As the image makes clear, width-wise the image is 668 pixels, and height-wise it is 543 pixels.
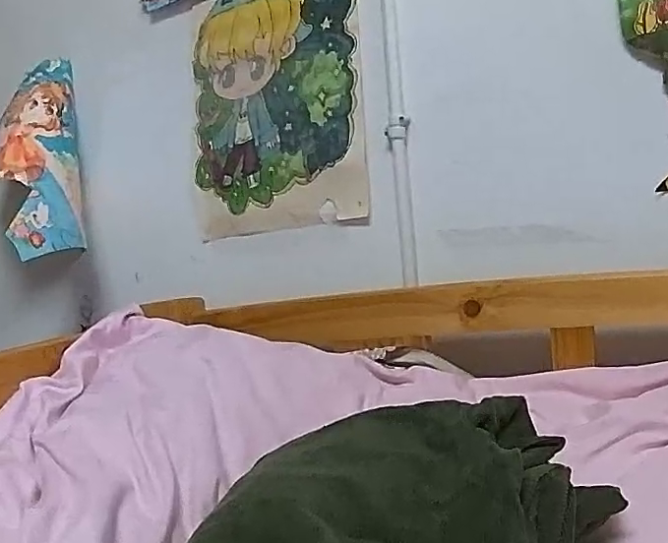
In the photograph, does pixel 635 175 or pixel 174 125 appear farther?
pixel 174 125

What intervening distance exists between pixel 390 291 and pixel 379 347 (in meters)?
0.07

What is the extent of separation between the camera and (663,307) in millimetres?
700

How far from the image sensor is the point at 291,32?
965mm

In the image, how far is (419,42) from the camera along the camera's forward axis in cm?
88.5

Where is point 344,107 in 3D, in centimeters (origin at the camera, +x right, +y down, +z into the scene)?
(0.8, -21.1, 93.1)

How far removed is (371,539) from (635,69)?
624mm

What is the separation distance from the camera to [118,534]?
0.53 m

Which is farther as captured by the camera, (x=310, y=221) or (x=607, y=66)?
(x=310, y=221)

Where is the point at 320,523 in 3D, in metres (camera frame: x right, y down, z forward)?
(-0.010, 0.140, 0.396)

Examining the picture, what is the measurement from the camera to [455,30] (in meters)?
0.86

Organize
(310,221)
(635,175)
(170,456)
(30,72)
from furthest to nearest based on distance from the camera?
(30,72) → (310,221) → (635,175) → (170,456)

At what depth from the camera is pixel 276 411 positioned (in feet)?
2.32

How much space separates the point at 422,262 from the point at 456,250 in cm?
4.6

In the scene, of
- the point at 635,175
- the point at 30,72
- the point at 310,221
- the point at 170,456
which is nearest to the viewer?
the point at 170,456

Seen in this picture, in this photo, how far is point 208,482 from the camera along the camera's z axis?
0.62 m

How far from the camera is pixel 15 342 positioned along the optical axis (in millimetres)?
1256

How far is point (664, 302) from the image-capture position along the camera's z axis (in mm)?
700

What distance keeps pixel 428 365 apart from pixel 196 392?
0.828 ft

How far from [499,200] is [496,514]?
0.50 m

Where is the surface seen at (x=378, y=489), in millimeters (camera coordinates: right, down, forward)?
(26, 133, 435)

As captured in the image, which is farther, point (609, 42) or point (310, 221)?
point (310, 221)

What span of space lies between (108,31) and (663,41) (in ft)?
2.74
